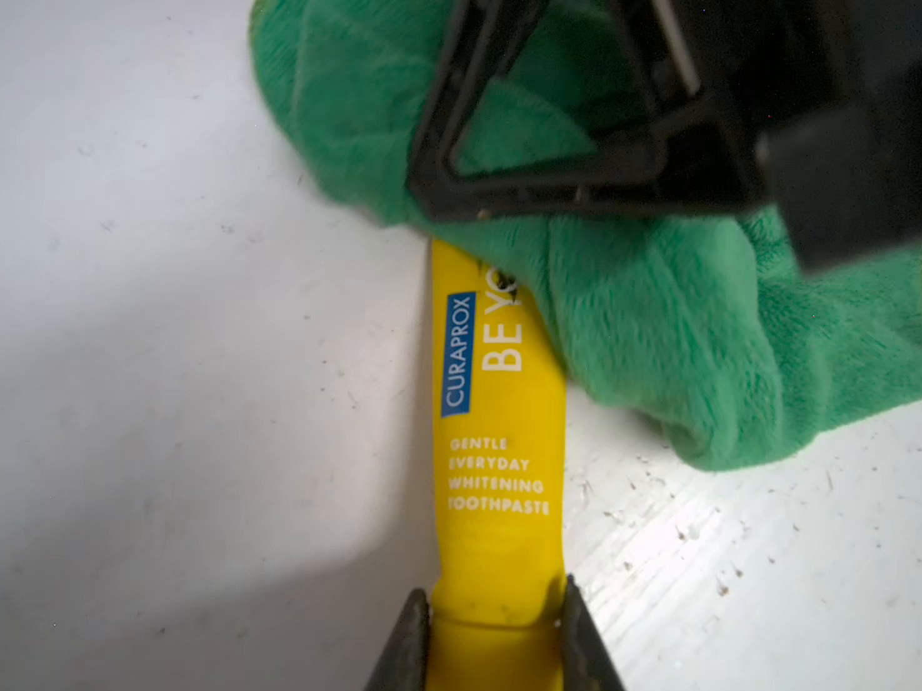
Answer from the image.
Q: What tool-frame translation puts the tip on the yellow toothpaste tube @ x=502, y=416?
A: right: 5 mm, up: 34 mm and forward: 21 mm
Q: Distance from the jaw tips to the green cloth @ x=696, y=338 along the approach axis?
A: 19 mm
Q: What direction, left or right, puts the gripper in line with the green cloth @ x=696, y=338?
A: right
Q: To aim the TCP right at the green cloth @ x=696, y=338, is that up or down in the image?
A: up
